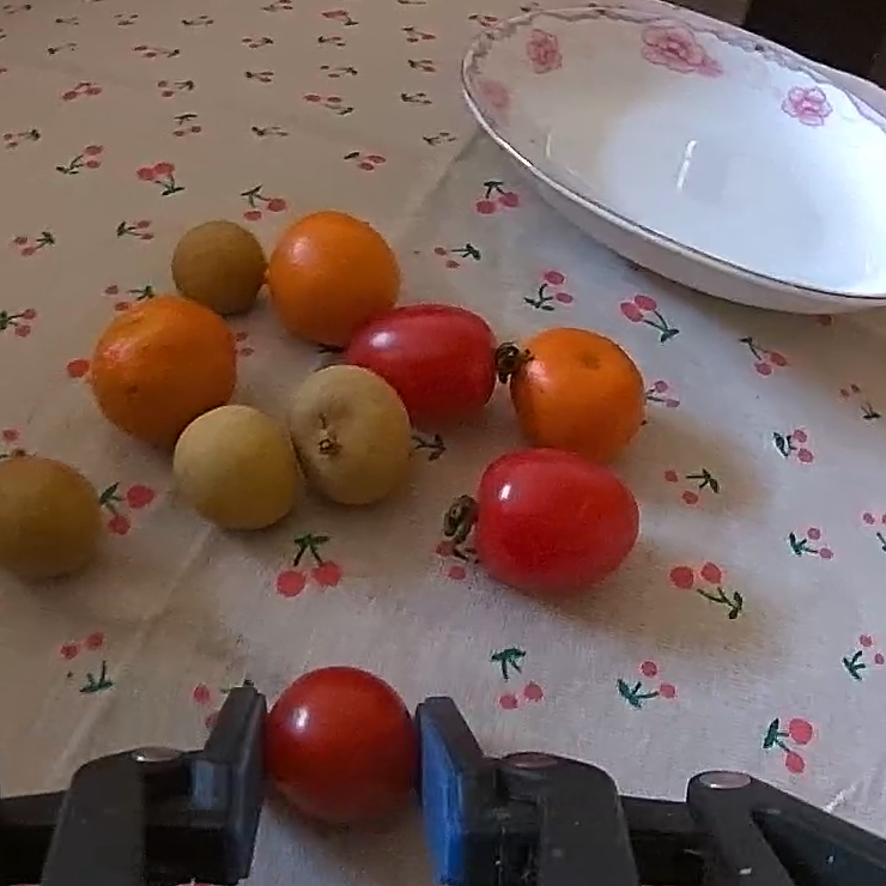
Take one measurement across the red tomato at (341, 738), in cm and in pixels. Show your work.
Actual span ≈ 2.5 cm
Endpoints: (341, 667), (341, 823)
Apparent span = 823 - 667 = 156 px
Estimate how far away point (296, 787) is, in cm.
13.3
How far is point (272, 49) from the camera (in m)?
0.336
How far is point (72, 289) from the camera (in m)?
0.243
